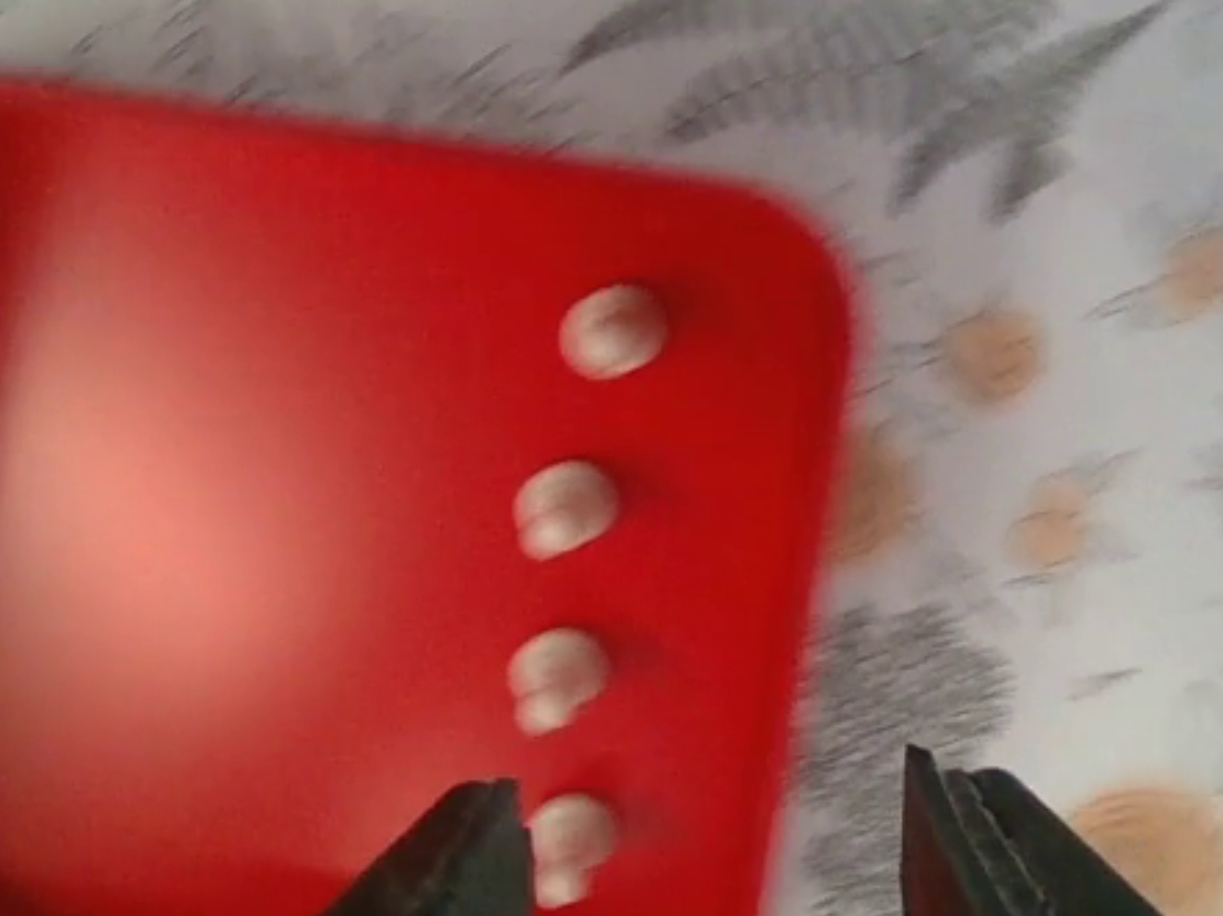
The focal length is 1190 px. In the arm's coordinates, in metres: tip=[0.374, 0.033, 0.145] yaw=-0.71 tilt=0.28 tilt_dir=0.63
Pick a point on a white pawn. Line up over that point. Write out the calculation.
White pawn: pixel (576, 831)
Spot straight below the gripper: (704, 481)
Error right in the picture ≈ -0.027 m
Error up in the picture ≈ -0.072 m
Picture right, in the arm's axes = (cos(yaw), sin(yaw)) = (cos(-0.71), sin(-0.71)) = (0.758, -0.652)
Picture up, in the arm's axes = (-sin(yaw), cos(yaw)) = (0.652, 0.758)
Move = error right × picture right + error up × picture up = -0.027 × (0.758, -0.652) + (-0.072) × (0.652, 0.758) = (-0.067, -0.037) m
New position = tip + move = (0.374, 0.033) + (-0.067, -0.037) = (0.307, -0.004) m
Length of the move = √((-0.067)² + (-0.037)²) = 0.077 m
Lined up before the move (within 0.02 m)? 0.077 ≥ 0.02, so no
